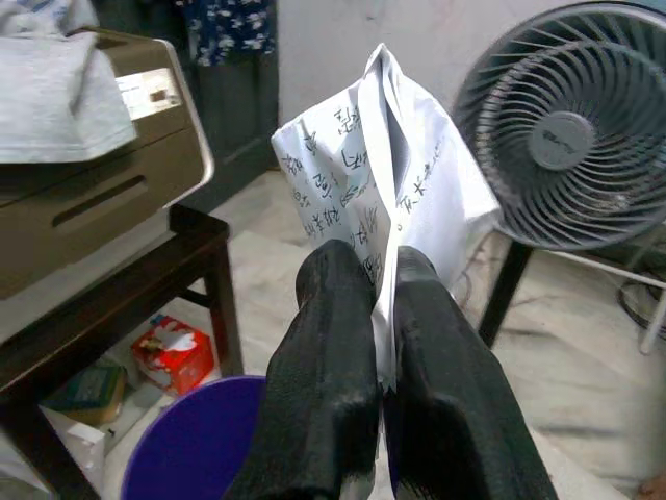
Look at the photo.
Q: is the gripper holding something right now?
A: Yes, it's holding something.
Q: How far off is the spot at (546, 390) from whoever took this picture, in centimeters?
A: 97.8 centimeters
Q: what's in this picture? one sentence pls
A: A black two-fingered gripper holds a folded piece of paper with writing on it above a blue round container, with a fan on the right and a dark wooden stand carrying a brown case on the left.
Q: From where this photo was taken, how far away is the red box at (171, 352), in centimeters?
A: 88.2 centimeters
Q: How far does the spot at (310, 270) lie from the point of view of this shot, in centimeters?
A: 8.8 centimeters
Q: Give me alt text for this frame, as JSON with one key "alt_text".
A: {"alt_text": "Black gripper fingers pinching a crumpled sheet of white paper with handwriting on it, in a cluttered room"}
